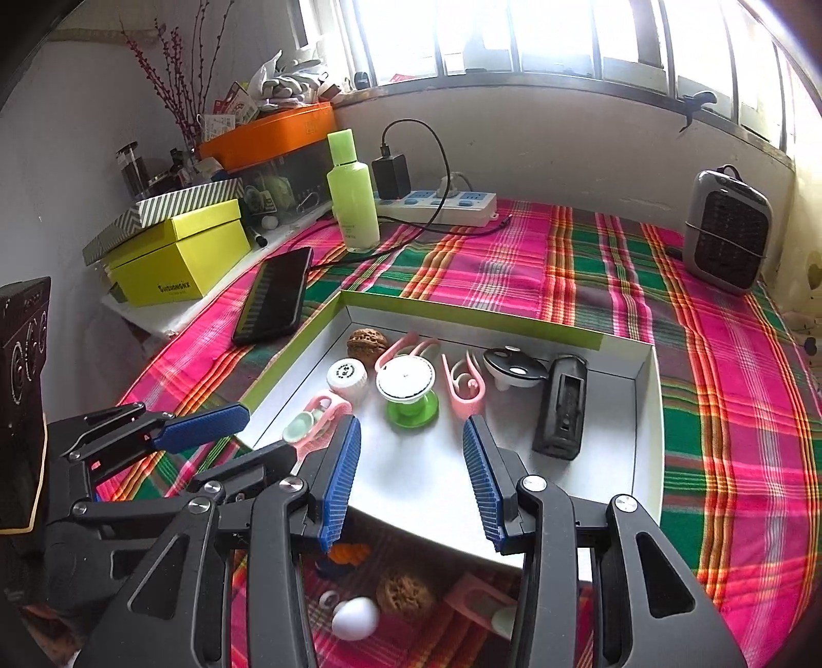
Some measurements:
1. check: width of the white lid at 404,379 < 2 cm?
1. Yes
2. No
2
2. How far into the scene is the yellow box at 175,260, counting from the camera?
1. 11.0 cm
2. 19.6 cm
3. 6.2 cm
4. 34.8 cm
4
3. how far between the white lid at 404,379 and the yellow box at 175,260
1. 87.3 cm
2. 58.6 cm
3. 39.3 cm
3
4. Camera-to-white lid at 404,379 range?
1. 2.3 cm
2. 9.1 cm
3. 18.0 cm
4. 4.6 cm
3
